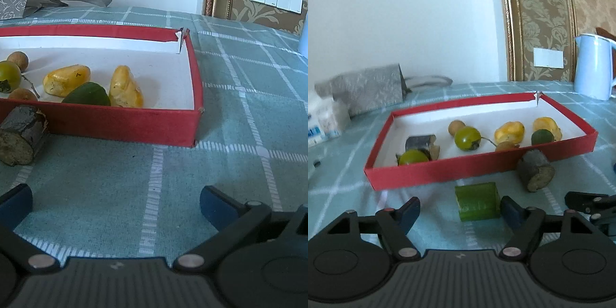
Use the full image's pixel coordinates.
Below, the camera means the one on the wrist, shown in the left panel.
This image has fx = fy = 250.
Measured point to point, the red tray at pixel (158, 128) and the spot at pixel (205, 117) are 6.8 centimetres apart.
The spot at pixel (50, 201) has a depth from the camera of 15.2 centimetres.
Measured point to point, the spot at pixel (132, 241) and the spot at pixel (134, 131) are 8.4 centimetres apart.
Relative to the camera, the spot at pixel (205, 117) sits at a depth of 23.6 centimetres.
